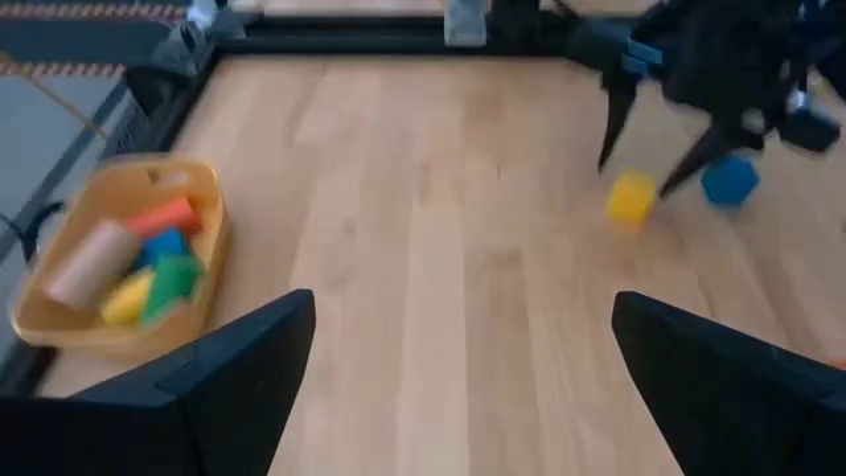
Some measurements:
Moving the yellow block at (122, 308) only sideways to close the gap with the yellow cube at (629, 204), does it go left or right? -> Right
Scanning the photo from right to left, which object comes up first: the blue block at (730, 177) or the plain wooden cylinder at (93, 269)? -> The blue block
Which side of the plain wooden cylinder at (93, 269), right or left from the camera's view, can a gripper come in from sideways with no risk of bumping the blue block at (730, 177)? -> Left
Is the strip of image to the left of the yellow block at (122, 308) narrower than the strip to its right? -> Yes
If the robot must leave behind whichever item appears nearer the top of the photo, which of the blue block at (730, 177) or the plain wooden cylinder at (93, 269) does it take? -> The plain wooden cylinder
